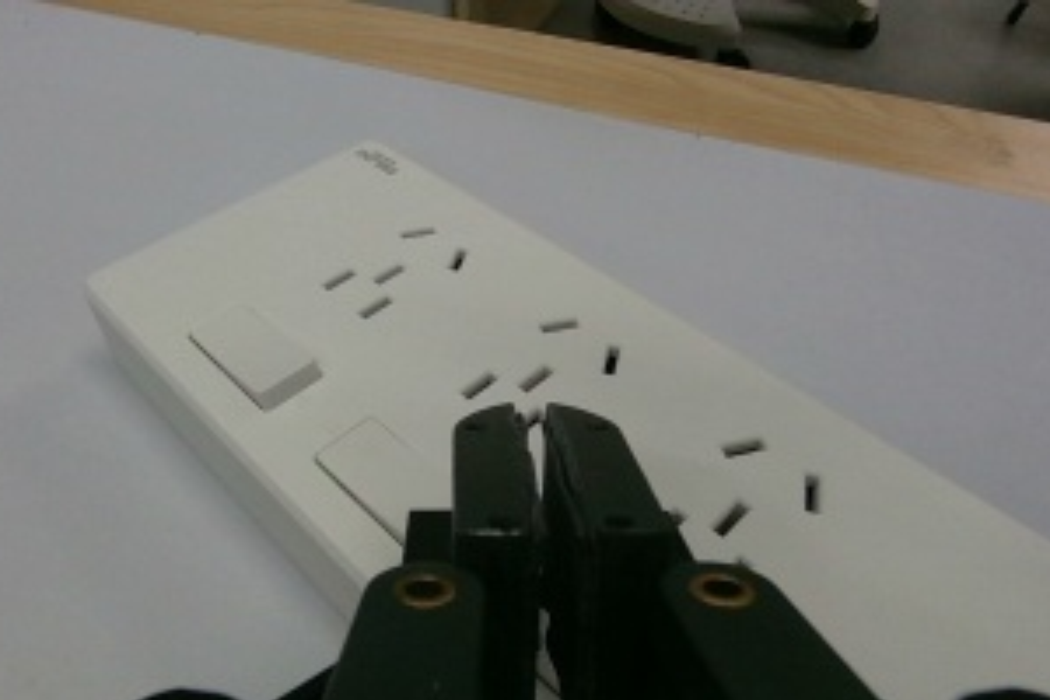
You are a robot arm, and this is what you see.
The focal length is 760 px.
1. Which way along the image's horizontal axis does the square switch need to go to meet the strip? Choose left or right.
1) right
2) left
1)
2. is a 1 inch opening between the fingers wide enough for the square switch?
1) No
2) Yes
2)
